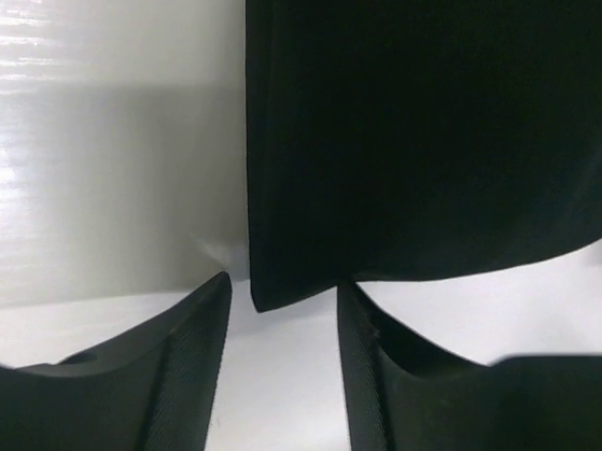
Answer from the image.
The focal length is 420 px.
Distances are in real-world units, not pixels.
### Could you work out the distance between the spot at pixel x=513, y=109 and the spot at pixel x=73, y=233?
Around 14.4 centimeters.

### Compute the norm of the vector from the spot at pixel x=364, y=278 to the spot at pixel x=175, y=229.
Around 7.6 centimeters, point to point.

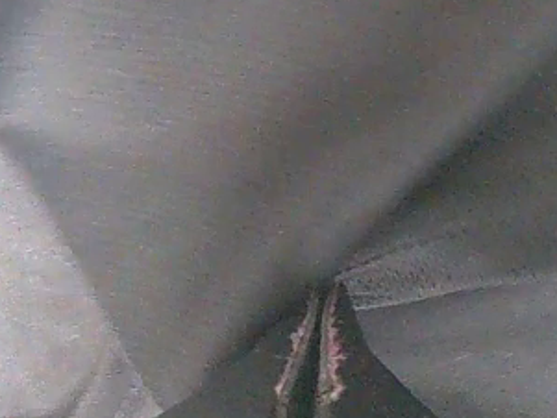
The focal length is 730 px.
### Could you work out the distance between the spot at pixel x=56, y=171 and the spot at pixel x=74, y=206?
Around 0.8 centimeters.

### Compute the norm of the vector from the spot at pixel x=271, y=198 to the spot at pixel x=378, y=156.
Around 2.2 centimeters, point to point.

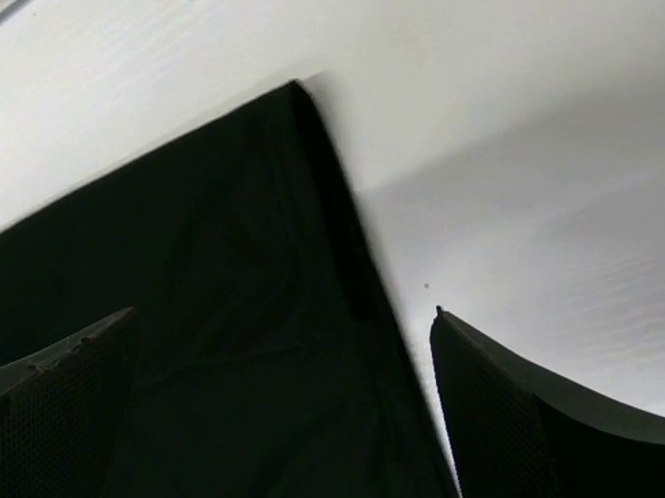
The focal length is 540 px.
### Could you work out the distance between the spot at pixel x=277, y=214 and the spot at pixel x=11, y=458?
Around 17.1 centimeters.

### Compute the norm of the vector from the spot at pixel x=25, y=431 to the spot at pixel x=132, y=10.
Around 23.1 centimeters, point to point.

